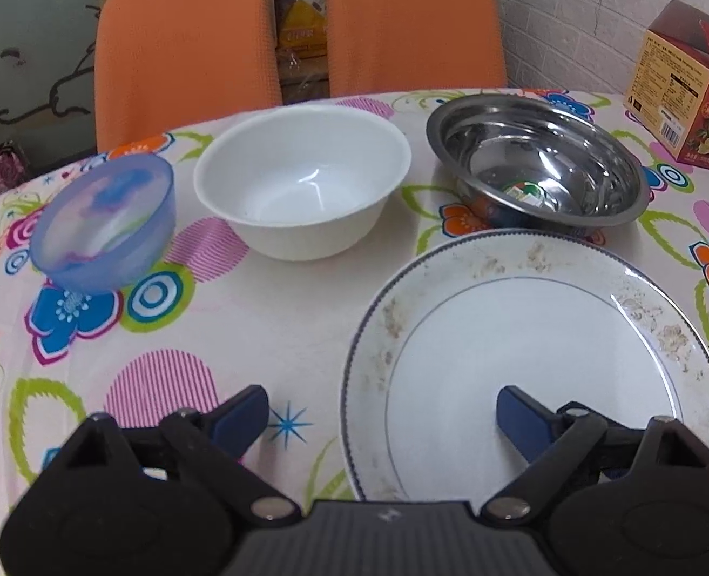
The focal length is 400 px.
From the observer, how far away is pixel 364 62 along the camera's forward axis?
0.68m

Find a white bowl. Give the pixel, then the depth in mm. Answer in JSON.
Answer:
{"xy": [302, 179], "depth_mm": 249}

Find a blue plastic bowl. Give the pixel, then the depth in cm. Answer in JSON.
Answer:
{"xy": [103, 223], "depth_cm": 24.3}

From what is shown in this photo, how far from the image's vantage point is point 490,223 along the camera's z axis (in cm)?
22.1

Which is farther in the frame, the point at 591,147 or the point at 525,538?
the point at 591,147

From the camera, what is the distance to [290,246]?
0.19 m

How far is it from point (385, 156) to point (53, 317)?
0.23m

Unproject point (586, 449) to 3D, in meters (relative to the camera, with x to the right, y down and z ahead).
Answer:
(0.050, 0.036, 0.073)

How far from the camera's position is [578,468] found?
0.07 metres

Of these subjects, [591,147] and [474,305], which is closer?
[474,305]

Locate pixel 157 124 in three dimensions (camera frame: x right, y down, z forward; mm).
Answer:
(-377, -305, 649)

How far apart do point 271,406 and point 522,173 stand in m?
0.21

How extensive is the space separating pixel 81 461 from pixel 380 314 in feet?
0.40

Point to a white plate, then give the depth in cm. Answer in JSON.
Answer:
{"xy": [531, 344], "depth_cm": 17.7}

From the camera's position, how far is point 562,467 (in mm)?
68

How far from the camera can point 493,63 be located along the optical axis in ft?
2.37

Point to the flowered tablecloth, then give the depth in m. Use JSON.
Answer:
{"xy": [282, 322], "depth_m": 0.194}

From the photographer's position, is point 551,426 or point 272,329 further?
point 272,329

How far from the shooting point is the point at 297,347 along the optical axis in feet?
0.61

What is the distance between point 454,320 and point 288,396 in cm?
8.3

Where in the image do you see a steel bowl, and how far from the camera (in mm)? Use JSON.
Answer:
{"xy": [537, 159], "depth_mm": 243}

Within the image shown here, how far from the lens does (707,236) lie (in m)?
0.23
